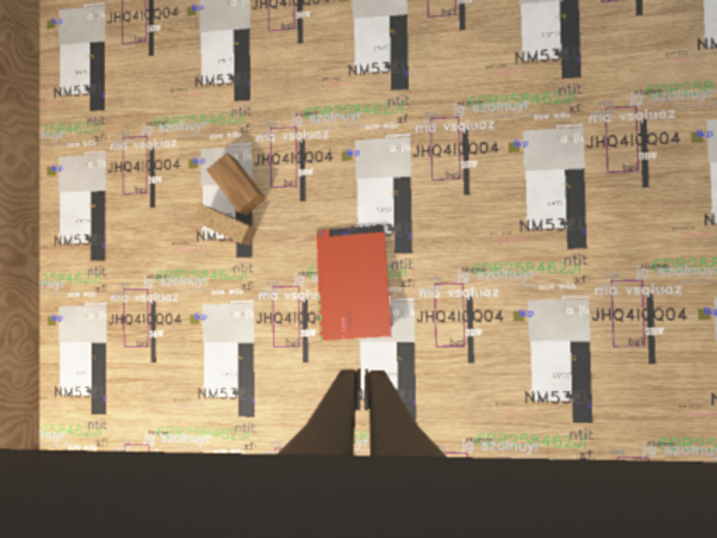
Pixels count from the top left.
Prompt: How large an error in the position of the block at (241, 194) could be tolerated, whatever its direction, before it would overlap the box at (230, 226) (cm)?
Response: 0.9

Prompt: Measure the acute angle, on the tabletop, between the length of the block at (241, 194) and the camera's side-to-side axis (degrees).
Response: 52

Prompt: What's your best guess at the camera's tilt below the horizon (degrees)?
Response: 83

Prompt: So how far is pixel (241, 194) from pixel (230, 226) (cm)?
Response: 3.9

